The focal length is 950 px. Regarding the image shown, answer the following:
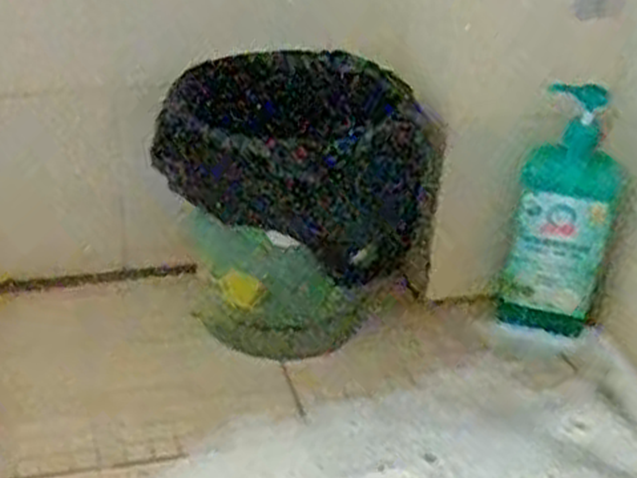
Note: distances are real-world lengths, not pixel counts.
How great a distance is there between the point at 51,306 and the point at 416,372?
1.354 ft

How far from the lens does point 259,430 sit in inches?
34.91

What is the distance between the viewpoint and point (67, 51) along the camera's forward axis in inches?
38.44

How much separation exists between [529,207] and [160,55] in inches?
16.65

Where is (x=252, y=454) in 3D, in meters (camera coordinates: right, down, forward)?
(-0.061, 0.197, 0.856)

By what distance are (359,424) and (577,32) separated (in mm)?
443

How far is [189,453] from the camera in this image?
0.862m

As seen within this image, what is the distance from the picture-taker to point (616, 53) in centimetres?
96.2

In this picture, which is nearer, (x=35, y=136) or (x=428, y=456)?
(x=428, y=456)

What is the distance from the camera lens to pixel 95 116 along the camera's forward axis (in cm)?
103.3

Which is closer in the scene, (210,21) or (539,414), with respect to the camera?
(539,414)

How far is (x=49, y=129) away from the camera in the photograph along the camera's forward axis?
1.025 meters

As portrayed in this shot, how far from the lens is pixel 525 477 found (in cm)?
86.9

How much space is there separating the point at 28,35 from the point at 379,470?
1.779ft

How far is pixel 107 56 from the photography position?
1.001 meters

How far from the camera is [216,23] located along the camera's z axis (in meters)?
1.022

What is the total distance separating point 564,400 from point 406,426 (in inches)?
6.56

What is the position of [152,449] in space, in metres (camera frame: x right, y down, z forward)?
(-0.154, 0.195, 0.866)

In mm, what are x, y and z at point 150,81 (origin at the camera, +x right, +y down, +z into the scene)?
(-183, -172, 1031)

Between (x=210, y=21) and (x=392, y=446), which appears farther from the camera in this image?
(x=210, y=21)

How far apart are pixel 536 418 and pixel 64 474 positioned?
453 millimetres
